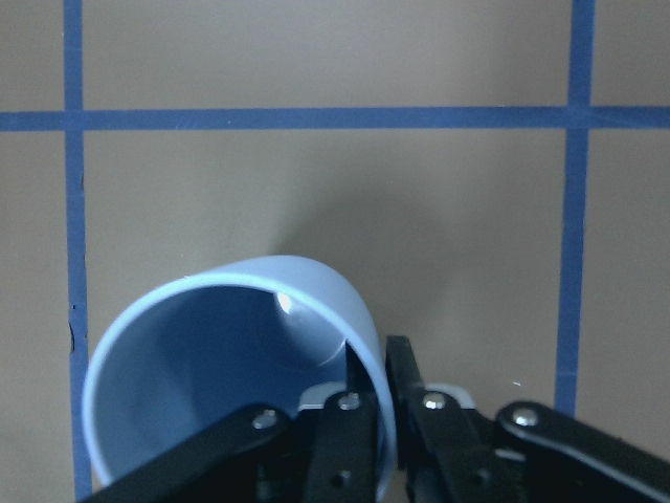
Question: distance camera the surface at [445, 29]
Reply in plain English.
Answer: 8.7 inches or so.

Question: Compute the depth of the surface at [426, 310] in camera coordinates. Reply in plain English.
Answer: It's about 9.1 inches away.

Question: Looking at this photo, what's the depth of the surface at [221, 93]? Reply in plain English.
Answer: The surface at [221, 93] sits about 9.2 inches away.

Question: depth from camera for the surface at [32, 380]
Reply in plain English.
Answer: That's 10.0 inches.

